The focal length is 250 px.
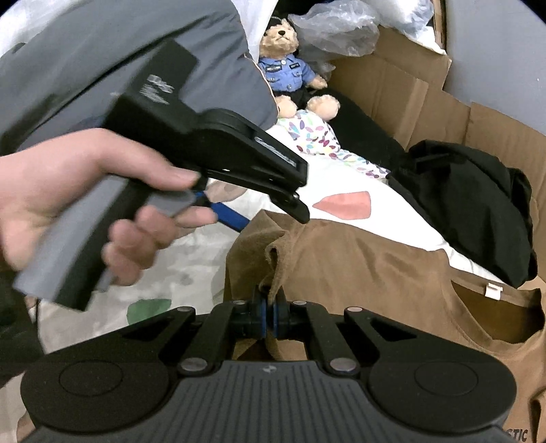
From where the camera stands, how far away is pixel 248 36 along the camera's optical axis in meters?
0.398

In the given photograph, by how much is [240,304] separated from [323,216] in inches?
8.99

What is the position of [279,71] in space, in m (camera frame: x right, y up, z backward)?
(0.019, 0.345, -0.472)

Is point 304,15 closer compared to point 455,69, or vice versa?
point 455,69

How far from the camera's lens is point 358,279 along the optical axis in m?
0.260

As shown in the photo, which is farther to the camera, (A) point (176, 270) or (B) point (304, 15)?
(B) point (304, 15)

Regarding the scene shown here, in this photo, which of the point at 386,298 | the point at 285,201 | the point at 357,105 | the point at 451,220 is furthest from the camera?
the point at 357,105

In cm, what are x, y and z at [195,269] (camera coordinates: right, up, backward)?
(-9.8, -5.0, -32.1)

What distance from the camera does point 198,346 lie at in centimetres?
6.4

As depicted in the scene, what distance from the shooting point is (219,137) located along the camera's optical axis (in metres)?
0.148

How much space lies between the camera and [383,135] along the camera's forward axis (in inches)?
18.54

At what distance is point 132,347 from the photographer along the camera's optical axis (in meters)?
0.059

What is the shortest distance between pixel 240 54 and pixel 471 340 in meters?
0.527

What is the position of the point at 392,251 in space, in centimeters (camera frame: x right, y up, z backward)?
(14.1, -2.4, -27.0)

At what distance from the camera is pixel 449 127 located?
364 mm

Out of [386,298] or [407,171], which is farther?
[407,171]

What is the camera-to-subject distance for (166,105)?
13.2 centimetres

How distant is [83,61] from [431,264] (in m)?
0.542

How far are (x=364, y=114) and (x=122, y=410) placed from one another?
607 millimetres

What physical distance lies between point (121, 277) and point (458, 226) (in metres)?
0.390

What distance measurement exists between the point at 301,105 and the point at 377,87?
0.178m

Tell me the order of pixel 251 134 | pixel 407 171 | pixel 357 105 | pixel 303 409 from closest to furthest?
pixel 303 409, pixel 251 134, pixel 407 171, pixel 357 105

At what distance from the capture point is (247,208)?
1.124ft
